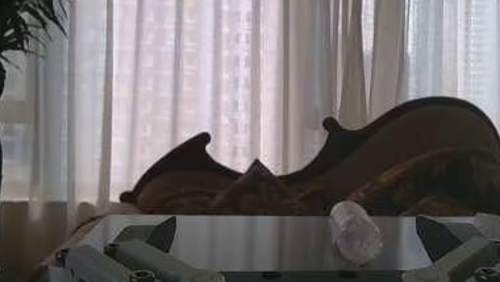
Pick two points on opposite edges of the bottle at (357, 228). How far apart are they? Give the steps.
Real size ≈ 6.6 cm
Edge pixels: (335, 245), (371, 218)
Size in the image = √((371 − 335)² + (245 − 218)²) = 45 px
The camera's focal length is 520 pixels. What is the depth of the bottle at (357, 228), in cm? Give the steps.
Depth = focal length × real size ÷ size in the image = 520 × 6.6 ÷ 45 = 76.3 cm
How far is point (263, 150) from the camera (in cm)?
282.2
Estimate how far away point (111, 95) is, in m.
2.74
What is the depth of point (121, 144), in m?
2.75
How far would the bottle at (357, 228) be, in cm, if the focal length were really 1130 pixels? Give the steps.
Depth = focal length × real size ÷ size in the image = 1130 × 6.6 ÷ 45 = 165.7 cm
